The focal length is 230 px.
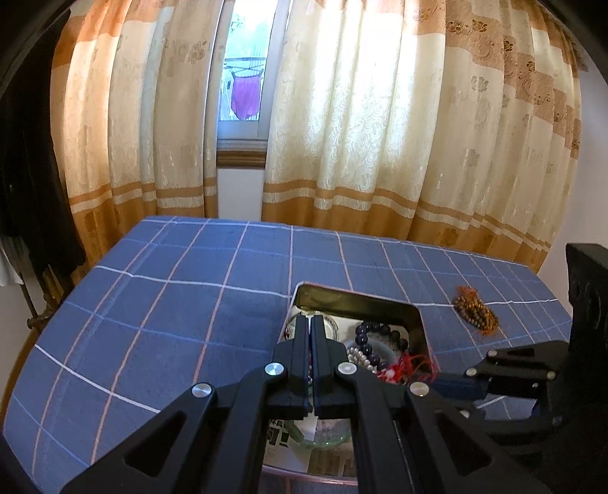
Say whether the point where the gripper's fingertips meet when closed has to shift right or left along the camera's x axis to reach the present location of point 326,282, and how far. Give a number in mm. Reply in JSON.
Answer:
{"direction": "right", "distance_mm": 30}

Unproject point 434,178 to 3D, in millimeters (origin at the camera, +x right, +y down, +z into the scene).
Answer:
(481, -315, 741)

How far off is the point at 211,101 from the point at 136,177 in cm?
38.6

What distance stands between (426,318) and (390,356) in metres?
0.112

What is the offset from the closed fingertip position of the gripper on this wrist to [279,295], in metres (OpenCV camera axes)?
(-0.035, 0.009, 0.175)

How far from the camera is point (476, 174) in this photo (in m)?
0.691

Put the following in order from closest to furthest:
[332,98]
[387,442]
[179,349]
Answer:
[387,442] → [179,349] → [332,98]

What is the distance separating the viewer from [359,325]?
24.9 centimetres

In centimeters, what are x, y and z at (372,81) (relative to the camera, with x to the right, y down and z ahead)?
(20.4, -55.7, 54.1)

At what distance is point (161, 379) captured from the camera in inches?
6.92

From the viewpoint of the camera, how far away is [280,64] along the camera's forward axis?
1.624 ft

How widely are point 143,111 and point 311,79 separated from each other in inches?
21.41

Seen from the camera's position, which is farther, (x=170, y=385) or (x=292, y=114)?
(x=292, y=114)

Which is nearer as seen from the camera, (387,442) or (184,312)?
(387,442)

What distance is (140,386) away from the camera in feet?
0.529

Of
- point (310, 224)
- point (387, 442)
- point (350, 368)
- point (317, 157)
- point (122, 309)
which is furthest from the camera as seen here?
point (310, 224)

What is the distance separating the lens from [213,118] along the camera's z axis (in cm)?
60.4

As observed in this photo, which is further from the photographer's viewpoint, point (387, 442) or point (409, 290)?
point (409, 290)

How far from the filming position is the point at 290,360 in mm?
85

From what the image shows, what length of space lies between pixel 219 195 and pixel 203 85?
423 millimetres

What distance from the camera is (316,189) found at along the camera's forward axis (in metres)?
0.730

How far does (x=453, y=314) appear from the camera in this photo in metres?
0.317

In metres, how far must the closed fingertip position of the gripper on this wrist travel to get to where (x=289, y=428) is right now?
0.103

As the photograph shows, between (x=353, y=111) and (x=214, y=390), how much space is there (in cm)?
74.6

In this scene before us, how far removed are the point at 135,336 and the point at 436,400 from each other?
284mm

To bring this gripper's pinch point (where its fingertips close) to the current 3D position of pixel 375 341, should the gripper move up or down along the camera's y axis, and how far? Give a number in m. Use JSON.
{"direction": "down", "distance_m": 0.053}

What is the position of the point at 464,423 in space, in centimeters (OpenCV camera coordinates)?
(4.6, 4.7, 4.4)
